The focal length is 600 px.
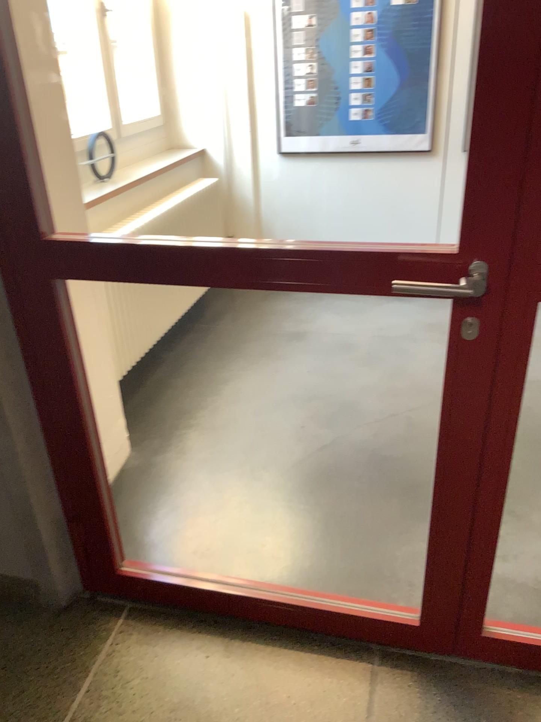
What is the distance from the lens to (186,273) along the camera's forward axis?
1.27 metres

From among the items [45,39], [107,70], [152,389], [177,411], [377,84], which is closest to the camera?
[45,39]

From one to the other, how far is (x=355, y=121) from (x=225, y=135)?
2.67ft

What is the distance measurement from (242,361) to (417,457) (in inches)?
44.3

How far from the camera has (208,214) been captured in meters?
3.67

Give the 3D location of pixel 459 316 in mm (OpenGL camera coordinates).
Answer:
(363, 83, -1167)

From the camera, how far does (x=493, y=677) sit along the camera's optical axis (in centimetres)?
155

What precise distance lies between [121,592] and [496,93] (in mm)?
1616

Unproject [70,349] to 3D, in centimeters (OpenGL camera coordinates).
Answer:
(-48, 2, -144)

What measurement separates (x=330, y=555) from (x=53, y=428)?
95 cm

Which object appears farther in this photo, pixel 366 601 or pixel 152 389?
pixel 152 389

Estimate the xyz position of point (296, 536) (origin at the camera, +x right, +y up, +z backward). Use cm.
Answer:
(8, -59, -202)

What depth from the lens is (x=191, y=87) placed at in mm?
3688

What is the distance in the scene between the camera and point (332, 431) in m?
2.56

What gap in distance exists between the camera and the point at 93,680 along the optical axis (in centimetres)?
158

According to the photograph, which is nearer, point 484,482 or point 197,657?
point 484,482

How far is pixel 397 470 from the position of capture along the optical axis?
2305 mm

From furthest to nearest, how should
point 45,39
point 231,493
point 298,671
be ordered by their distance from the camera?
point 231,493
point 45,39
point 298,671

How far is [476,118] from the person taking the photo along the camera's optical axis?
990 mm

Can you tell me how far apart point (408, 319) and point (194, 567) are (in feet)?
6.94

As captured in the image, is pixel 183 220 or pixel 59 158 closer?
pixel 59 158

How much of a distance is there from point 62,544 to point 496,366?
130 centimetres

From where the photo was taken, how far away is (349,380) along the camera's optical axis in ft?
9.61
